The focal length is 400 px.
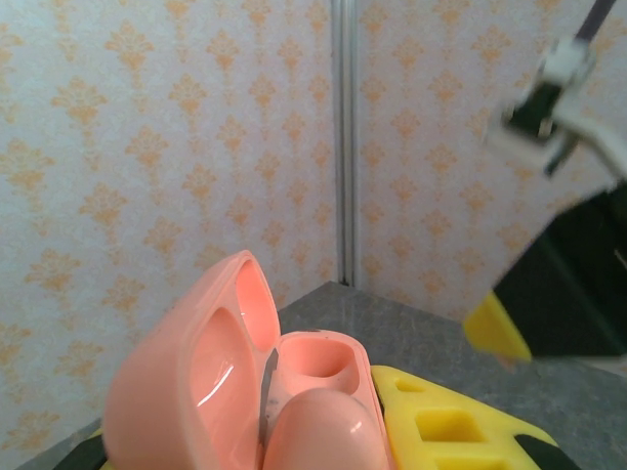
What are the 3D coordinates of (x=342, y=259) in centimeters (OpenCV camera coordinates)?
(6.6, 5.6, 91.6)

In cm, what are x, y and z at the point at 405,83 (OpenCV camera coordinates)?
(16.6, -27.4, 73.0)

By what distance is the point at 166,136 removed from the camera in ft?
1.795

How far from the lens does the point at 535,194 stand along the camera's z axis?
2.118 ft

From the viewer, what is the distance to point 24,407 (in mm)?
469

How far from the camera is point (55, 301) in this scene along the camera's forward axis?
476mm

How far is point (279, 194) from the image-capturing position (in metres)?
0.738

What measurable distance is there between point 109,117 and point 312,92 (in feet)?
1.263

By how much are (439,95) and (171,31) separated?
439 mm

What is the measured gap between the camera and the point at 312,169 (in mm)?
796

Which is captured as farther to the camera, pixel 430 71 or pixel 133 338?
pixel 430 71

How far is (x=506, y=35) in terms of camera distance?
0.607 meters

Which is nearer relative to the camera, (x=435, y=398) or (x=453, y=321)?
(x=435, y=398)

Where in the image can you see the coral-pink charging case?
(236, 382)

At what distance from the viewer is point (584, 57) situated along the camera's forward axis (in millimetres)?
170

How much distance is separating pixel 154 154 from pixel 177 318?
0.527m

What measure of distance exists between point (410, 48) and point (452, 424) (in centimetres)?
74.6

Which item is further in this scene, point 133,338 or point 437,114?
point 437,114
